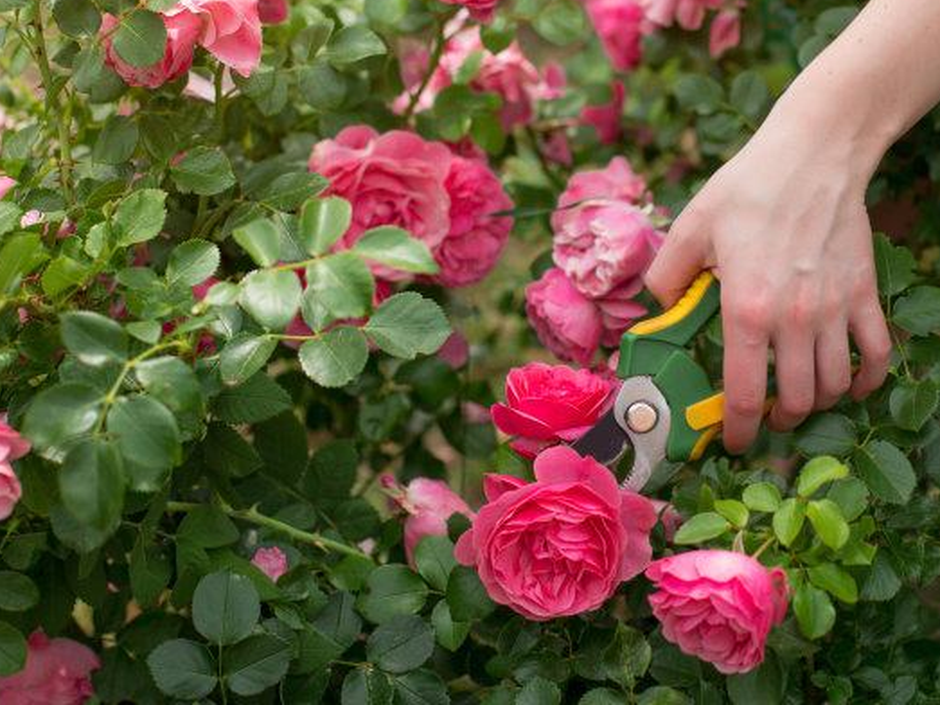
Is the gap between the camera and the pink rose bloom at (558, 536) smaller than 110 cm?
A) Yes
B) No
A) Yes
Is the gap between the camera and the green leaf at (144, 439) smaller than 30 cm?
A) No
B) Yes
A) No
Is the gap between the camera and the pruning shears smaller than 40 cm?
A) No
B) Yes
A) No
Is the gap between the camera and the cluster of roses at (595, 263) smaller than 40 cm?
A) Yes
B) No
B) No
